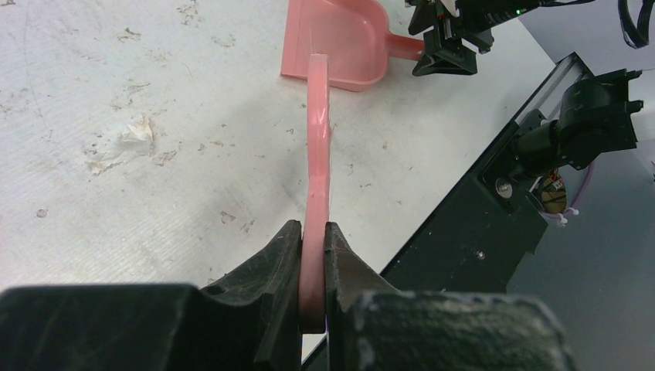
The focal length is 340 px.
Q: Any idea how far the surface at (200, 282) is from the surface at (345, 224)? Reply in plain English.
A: The estimated distance from the surface at (345, 224) to the surface at (200, 282) is 6.0 inches.
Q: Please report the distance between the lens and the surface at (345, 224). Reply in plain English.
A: Relative to the camera, the surface at (345, 224) sits at a depth of 14.1 inches.
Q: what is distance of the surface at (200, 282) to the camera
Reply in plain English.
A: The camera sees the surface at (200, 282) at a depth of 11.5 inches.
